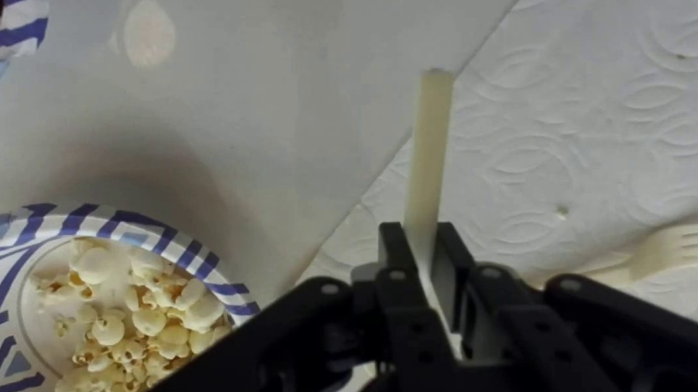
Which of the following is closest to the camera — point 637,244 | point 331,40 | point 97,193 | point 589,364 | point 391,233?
point 589,364

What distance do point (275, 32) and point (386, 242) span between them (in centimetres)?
9.8

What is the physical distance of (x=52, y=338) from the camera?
0.756ft

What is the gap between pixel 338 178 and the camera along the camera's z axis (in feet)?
0.711

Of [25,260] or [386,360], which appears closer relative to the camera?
[386,360]

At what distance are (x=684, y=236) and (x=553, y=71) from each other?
4.24 inches

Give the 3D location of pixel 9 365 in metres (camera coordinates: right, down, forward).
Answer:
(-0.163, 0.081, 0.225)

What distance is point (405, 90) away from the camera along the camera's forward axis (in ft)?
0.666

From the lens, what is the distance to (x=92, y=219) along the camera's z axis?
18.2 cm

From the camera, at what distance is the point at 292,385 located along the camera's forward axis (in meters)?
0.104

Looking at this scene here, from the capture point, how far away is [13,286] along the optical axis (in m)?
0.215

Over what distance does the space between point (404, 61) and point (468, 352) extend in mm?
119

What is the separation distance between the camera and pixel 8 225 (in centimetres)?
17.8

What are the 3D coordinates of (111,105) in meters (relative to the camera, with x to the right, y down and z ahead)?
(-0.100, -0.038, 0.200)

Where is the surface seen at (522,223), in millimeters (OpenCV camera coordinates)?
(81, 13, 229)

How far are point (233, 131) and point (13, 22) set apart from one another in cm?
8.4

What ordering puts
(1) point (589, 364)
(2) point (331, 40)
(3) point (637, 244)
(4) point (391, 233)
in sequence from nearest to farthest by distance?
(1) point (589, 364)
(4) point (391, 233)
(2) point (331, 40)
(3) point (637, 244)

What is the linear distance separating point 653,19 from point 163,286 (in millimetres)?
235

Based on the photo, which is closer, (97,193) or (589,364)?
(589,364)

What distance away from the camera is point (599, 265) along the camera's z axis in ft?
0.783

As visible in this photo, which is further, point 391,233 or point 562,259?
point 562,259

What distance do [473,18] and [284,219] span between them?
11.8 cm

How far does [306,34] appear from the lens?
0.633 ft
